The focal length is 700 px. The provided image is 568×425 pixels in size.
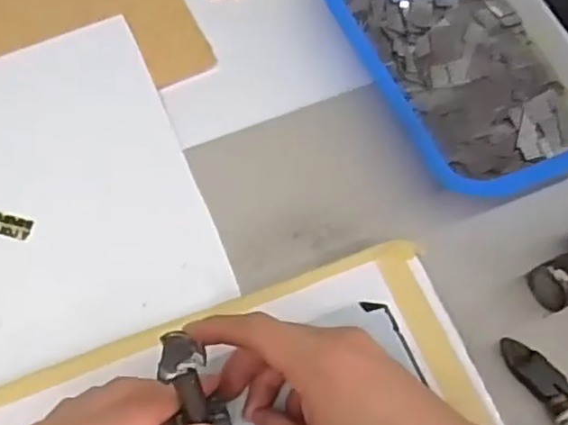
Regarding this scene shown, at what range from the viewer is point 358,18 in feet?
1.68

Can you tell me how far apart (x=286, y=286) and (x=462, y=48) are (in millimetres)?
215

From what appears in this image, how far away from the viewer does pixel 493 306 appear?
0.43 metres

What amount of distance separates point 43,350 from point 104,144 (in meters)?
0.15

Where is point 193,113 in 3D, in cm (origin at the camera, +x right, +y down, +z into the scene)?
(-6.3, -6.7, 49.7)

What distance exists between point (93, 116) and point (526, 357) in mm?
327

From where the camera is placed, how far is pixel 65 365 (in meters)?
0.41

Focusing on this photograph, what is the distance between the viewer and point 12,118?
1.625 ft

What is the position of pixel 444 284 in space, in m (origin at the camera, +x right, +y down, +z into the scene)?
(0.100, 0.046, 0.433)

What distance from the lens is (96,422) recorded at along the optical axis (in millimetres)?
304

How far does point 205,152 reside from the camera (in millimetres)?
480

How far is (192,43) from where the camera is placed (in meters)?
0.52

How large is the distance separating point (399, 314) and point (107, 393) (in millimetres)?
181

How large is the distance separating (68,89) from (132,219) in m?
0.12

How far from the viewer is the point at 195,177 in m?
0.47

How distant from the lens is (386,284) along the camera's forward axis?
42.6 centimetres

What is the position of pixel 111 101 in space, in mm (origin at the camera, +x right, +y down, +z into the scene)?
(-121, -76, 502)
